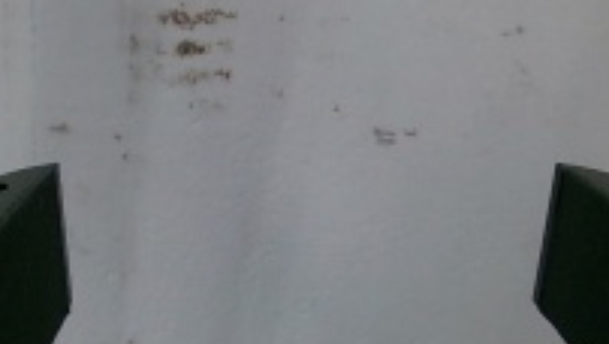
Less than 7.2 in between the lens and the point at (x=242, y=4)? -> no
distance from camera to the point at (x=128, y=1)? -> Roughly 239 mm from the viewpoint.
